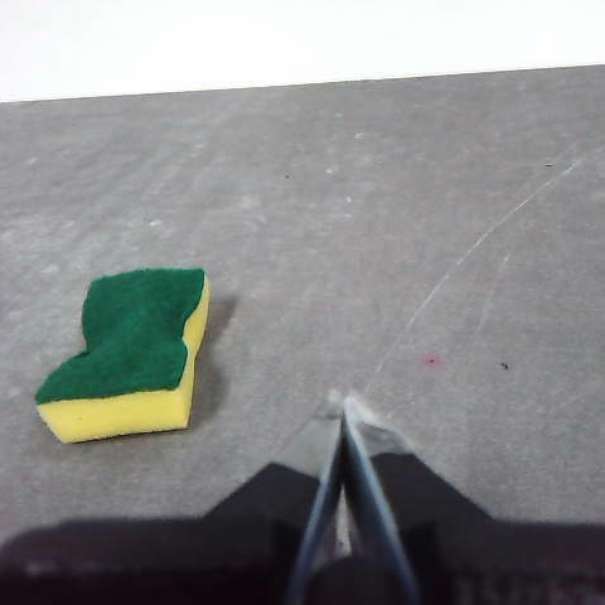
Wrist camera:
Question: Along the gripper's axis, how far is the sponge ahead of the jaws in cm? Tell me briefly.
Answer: Estimated 11.2 centimetres.

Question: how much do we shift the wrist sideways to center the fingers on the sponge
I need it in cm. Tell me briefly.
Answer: About 9.7 centimetres left, I think.

